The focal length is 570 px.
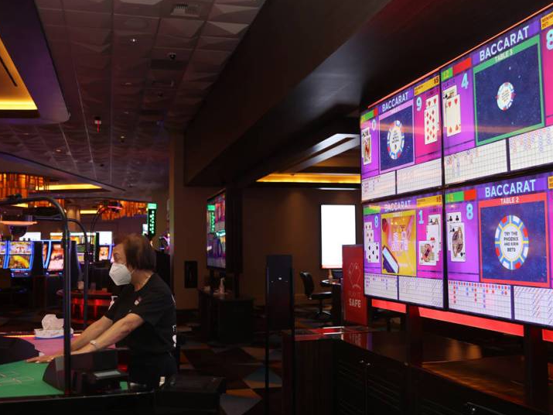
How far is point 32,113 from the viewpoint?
8570mm

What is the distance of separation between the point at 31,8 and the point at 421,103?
3.34 meters

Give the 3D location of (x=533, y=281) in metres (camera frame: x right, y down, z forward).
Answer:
(0.94, 0.27, 2.07)

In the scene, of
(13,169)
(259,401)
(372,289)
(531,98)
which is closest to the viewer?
(531,98)

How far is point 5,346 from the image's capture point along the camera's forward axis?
287 cm

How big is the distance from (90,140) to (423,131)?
9386 millimetres

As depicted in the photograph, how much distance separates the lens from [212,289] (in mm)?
8518

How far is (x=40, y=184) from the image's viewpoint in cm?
1662

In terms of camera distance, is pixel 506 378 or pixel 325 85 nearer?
pixel 506 378

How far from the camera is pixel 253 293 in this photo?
12.9 m

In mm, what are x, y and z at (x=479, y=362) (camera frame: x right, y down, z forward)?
(946, 724, 2624)

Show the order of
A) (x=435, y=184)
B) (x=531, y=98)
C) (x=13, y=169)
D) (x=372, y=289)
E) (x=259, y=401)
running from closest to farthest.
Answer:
(x=531, y=98) → (x=435, y=184) → (x=372, y=289) → (x=259, y=401) → (x=13, y=169)

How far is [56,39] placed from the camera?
5.72 m

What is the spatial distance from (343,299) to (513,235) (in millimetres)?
3008

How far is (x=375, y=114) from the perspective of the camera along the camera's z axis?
348 cm

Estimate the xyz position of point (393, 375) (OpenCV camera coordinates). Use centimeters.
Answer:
(58, 83, 278)

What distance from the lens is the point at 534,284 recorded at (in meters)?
2.06

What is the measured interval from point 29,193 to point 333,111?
14.7 metres

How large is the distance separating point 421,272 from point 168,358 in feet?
4.79

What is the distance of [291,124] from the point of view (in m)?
5.05

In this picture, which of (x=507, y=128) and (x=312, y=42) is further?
(x=312, y=42)

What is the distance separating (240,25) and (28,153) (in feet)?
29.0

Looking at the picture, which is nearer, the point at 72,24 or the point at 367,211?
the point at 367,211
